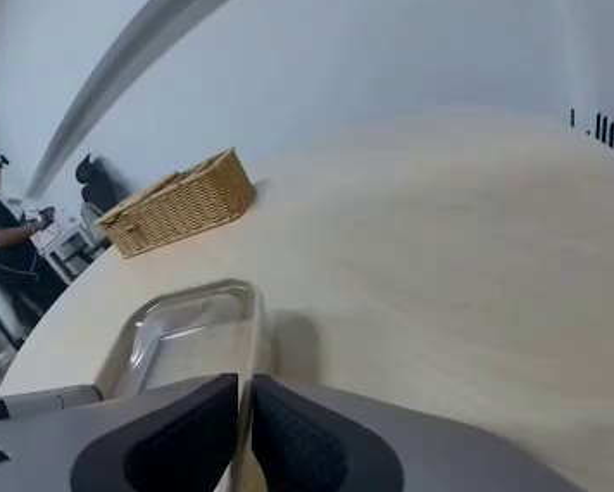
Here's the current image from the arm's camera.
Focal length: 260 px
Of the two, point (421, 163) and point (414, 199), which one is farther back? point (421, 163)
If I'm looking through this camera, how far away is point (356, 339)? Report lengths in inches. 6.2
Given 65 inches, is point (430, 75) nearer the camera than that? Yes.
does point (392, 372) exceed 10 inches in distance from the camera No.
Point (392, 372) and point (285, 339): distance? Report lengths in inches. 2.9
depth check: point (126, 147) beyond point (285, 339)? Yes.
